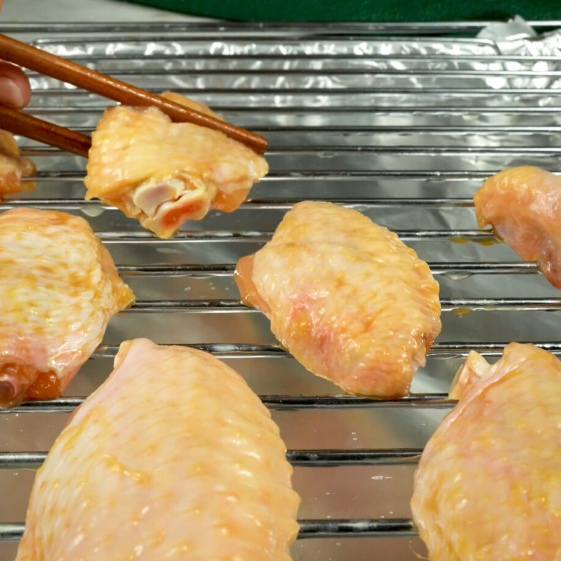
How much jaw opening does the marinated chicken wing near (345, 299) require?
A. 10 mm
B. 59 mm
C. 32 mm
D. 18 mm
B
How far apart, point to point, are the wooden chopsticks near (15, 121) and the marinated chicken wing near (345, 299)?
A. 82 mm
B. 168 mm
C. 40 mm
B
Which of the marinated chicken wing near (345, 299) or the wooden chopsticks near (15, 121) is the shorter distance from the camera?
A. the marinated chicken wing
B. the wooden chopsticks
A
